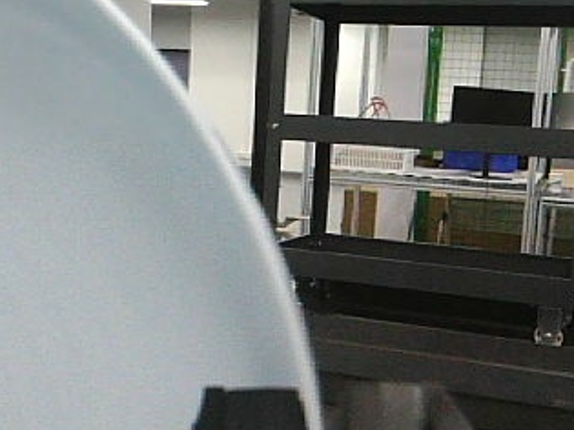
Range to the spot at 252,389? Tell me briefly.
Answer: Estimated at 0.108 m.
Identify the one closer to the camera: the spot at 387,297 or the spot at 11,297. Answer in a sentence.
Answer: It's the spot at 11,297.
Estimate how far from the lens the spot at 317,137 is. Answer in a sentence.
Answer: It's about 1.820 m away.
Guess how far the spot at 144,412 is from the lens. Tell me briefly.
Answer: Somewhere near 0.145 m.
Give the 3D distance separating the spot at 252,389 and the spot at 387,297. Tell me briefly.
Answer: Around 1.845 m, point to point.
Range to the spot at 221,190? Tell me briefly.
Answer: Roughly 0.127 m from the viewpoint.
